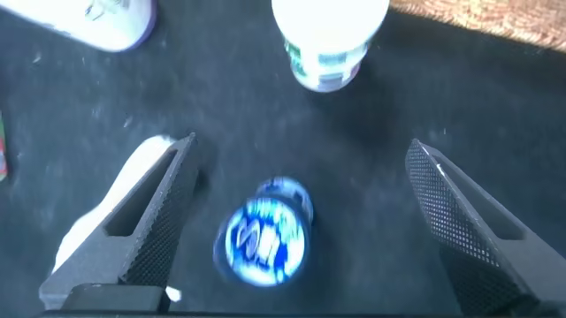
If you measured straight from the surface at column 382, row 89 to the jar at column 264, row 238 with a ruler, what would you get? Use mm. 138 mm
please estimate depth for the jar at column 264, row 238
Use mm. 147 mm
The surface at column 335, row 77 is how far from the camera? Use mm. 173 mm
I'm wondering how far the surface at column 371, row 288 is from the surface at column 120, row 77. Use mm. 264 mm
